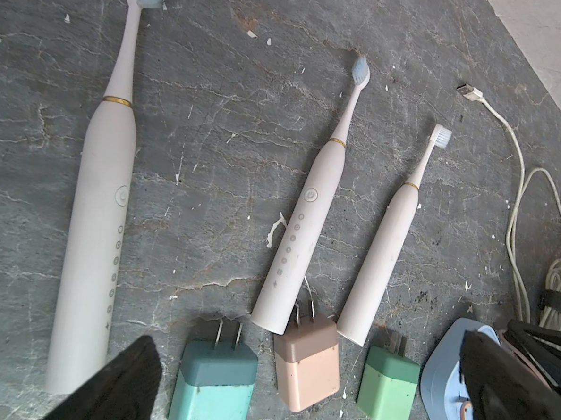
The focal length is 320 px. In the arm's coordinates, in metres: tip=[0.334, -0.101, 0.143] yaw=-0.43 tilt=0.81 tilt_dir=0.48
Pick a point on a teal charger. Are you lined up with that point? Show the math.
Teal charger: at (217, 374)
Where the gripper would land if it went straight down: (202, 288)
Gap right in the image: about 0.004 m
Gap up in the image: about -0.043 m
Image right, in the arm's axes = (cos(yaw), sin(yaw)) = (cos(-0.43), sin(-0.43)) = (0.909, -0.417)
Image up, in the arm's axes = (-sin(yaw), cos(yaw)) = (0.417, 0.909)
Move = gap right * image right + gap up * image up = 0.004 * (0.909, -0.417) + (-0.043) * (0.417, 0.909) = (-0.014, -0.041) m
New position = tip + move = (0.334, -0.101) + (-0.014, -0.041) = (0.320, -0.142) m
Distance to move = sqrt((-0.014)^2 + (-0.041)^2) = 0.043 m
Lined up (within 0.02 m)? 0.043 >= 0.02, so no
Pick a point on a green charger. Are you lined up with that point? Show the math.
Green charger: at (387, 390)
Where the gripper would land if it went straight down: (202, 288)
Gap right in the image: about 0.137 m
Gap up in the image: about -0.081 m
Image right, in the arm's axes = (cos(yaw), sin(yaw)) = (cos(-0.43), sin(-0.43)) = (0.909, -0.417)
Image up, in the arm's axes = (-sin(yaw), cos(yaw)) = (0.417, 0.909)
Move = gap right * image right + gap up * image up = 0.137 * (0.909, -0.417) + (-0.081) * (0.417, 0.909) = (0.091, -0.131) m
New position = tip + move = (0.334, -0.101) + (0.091, -0.131) = (0.425, -0.232) m
Distance to move = sqrt(0.091^2 + (-0.131)^2) = 0.160 m
Lined up (within 0.02 m)? 0.160 >= 0.02, so no
